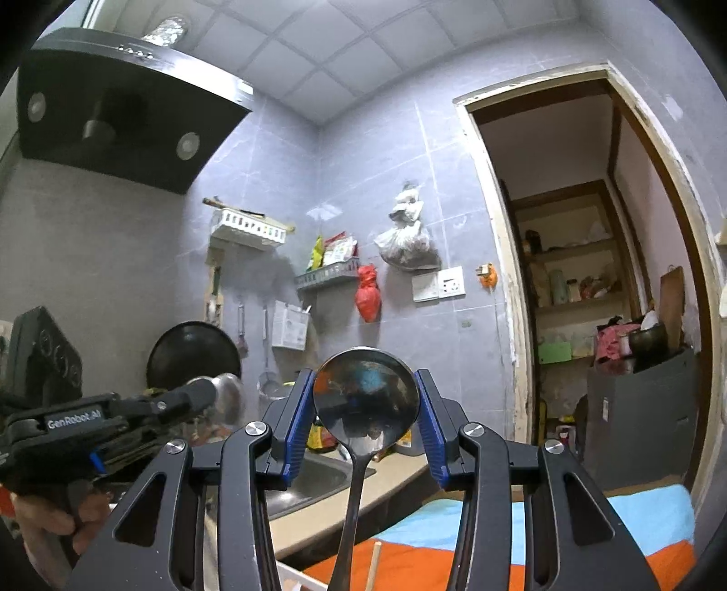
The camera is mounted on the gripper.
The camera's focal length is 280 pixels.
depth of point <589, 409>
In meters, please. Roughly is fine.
0.99
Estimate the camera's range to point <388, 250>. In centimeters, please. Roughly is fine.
85
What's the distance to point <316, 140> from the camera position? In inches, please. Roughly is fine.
53
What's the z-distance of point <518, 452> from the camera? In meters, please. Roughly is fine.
0.06
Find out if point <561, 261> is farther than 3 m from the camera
nope
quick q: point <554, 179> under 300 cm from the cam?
yep
